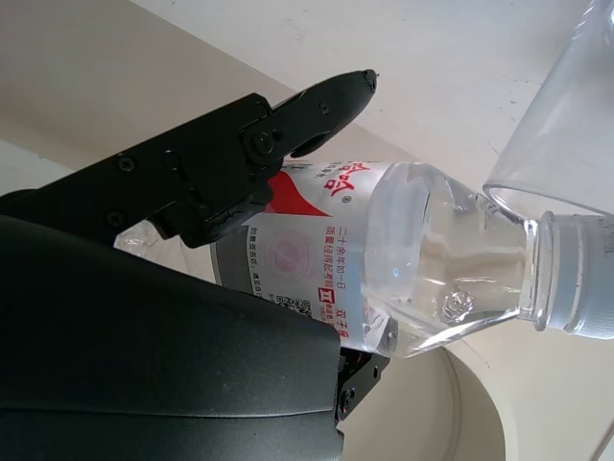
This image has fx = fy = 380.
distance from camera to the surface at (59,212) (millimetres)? 67
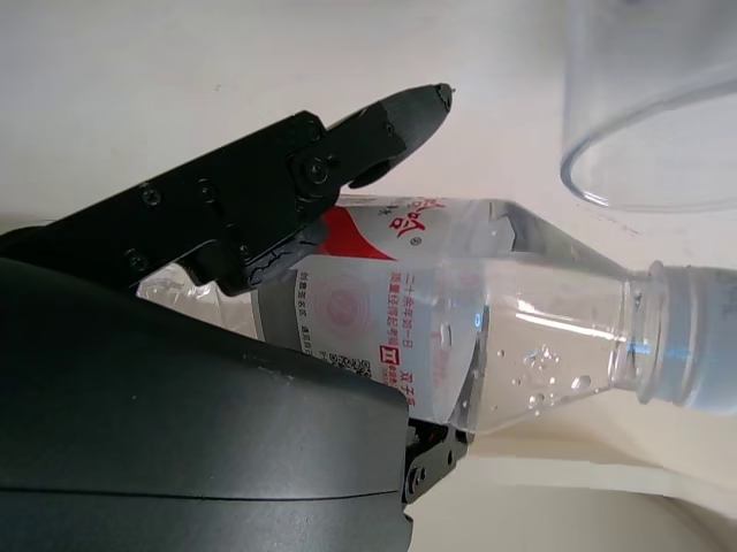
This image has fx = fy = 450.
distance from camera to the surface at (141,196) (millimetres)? 71
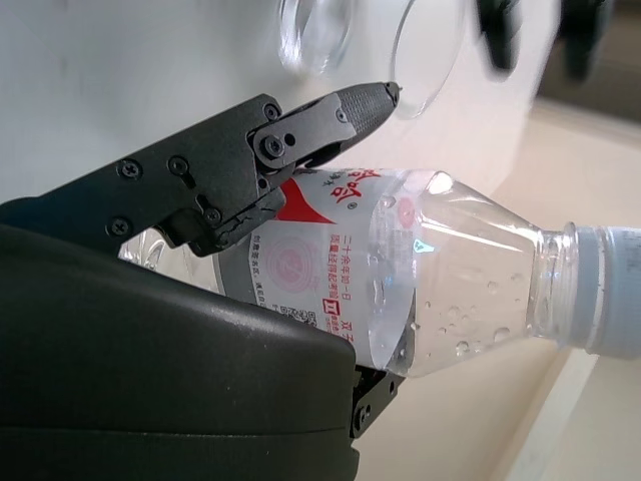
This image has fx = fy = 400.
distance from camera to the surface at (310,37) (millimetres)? 244
